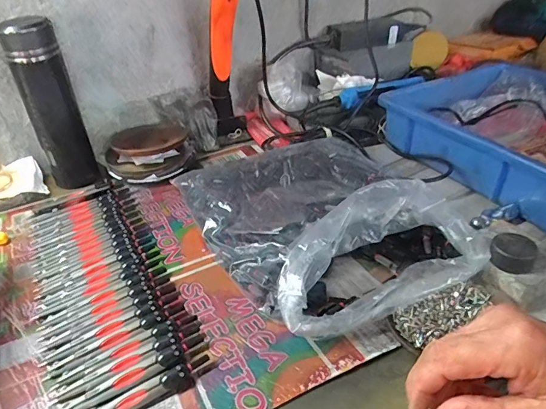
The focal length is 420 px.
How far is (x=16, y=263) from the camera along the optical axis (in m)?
0.473

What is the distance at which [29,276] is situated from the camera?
1.498ft

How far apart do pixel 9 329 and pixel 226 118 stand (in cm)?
46.2

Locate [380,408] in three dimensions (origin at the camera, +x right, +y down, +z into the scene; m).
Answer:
(0.083, 0.158, 0.331)

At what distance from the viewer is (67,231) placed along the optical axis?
0.513m

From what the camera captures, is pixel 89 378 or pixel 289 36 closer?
pixel 89 378

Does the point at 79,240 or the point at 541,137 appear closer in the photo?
the point at 79,240

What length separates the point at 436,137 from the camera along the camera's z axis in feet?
1.948

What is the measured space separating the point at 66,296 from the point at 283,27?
576 mm

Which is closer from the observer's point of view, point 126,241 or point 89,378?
point 89,378

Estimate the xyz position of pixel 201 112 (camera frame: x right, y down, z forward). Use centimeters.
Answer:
(-11.7, -15.1, 68.5)

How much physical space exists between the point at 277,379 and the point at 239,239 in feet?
0.542

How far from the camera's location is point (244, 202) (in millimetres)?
532

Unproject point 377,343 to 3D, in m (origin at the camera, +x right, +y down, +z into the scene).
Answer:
(0.092, 0.123, 0.378)

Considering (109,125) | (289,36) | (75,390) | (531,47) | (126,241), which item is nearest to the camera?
(75,390)

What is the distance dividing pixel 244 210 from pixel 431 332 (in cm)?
24.9

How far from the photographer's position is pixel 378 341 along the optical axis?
1.249 ft

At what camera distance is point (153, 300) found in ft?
1.338

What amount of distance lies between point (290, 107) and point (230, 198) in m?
0.272

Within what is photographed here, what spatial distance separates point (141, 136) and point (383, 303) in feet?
1.653

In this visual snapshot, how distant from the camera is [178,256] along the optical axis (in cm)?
48.4

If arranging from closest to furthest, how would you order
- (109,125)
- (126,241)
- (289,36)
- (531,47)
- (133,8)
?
(126,241), (133,8), (109,125), (289,36), (531,47)

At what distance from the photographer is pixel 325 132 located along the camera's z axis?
2.215 ft
